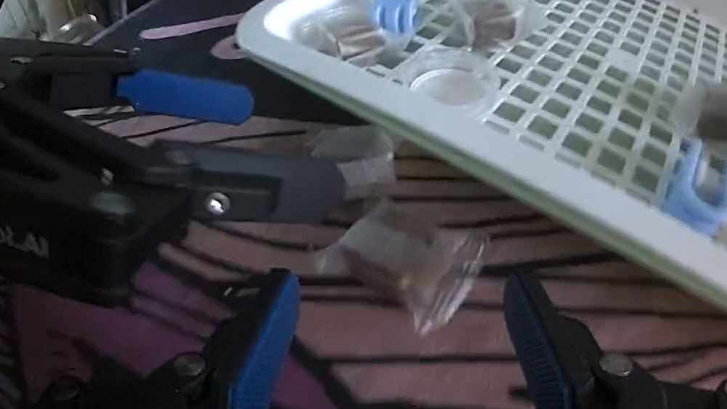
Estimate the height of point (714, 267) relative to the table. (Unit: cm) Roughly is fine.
4 centimetres

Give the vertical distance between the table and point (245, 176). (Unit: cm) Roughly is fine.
6 centimetres

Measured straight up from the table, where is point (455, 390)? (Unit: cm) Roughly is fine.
0 centimetres

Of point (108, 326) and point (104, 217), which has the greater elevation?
point (104, 217)

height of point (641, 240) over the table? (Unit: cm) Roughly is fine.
4 centimetres

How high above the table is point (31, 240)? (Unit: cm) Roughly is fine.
8 centimetres

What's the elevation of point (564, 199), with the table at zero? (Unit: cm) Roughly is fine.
4 centimetres

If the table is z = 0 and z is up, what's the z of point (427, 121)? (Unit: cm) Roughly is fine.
4 centimetres

